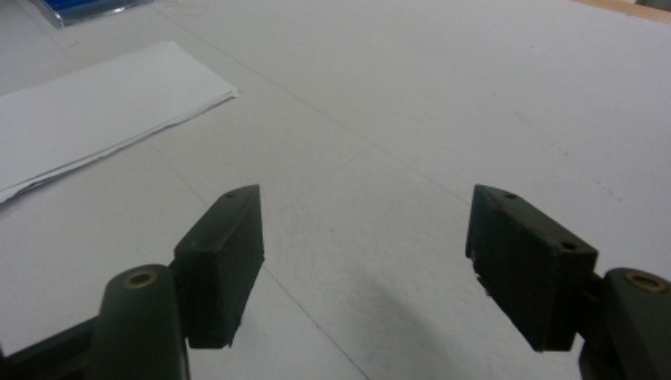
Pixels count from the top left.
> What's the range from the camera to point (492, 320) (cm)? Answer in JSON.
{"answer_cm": 13.2}
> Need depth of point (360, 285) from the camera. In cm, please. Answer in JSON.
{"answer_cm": 14.2}
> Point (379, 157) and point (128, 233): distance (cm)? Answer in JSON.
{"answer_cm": 13.1}
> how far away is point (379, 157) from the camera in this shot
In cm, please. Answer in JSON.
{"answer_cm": 19.2}
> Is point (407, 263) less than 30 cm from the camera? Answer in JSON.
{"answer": true}
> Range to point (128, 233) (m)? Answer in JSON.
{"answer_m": 0.160}
